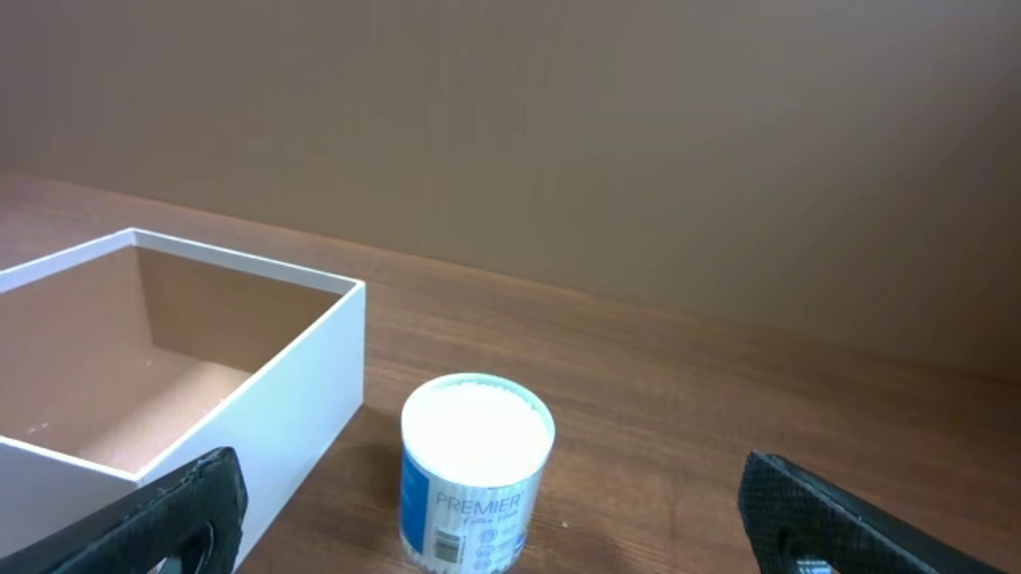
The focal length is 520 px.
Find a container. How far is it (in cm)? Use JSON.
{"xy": [469, 483], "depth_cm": 23.8}
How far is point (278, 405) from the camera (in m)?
0.262
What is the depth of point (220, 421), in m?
0.215
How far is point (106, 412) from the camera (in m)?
0.341
